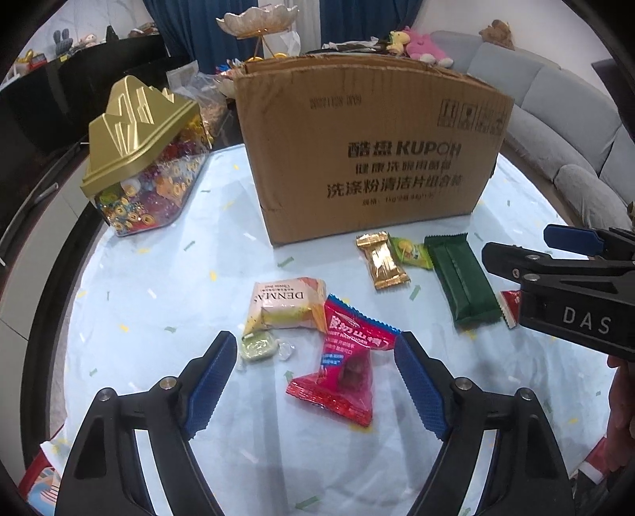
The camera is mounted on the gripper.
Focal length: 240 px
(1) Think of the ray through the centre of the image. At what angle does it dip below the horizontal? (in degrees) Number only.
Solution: 52
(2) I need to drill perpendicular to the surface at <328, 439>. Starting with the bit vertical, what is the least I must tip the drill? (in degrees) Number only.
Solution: 0
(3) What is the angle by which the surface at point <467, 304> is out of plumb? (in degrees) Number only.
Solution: 85
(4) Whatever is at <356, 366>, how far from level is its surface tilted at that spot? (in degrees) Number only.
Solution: 47
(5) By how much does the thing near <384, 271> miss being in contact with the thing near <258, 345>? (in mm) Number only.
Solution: 88
